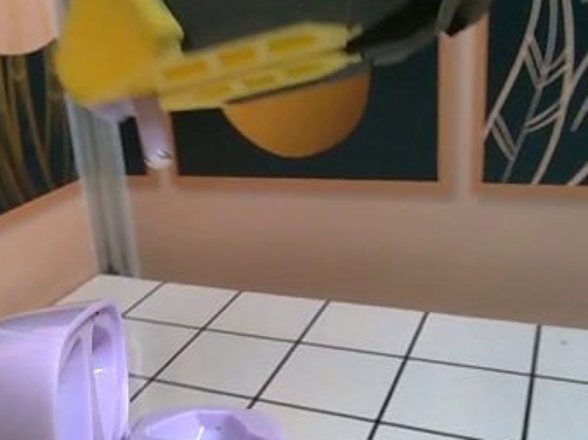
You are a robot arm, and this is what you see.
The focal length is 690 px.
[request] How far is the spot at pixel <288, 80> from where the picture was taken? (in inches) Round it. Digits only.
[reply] 7
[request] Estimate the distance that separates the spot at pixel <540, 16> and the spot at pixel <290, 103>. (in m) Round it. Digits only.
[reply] 0.25
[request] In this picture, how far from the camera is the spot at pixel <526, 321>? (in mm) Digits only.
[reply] 736
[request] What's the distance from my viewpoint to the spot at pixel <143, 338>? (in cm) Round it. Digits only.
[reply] 67
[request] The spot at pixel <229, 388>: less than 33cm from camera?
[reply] No.
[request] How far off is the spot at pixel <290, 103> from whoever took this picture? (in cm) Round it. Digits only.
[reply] 76
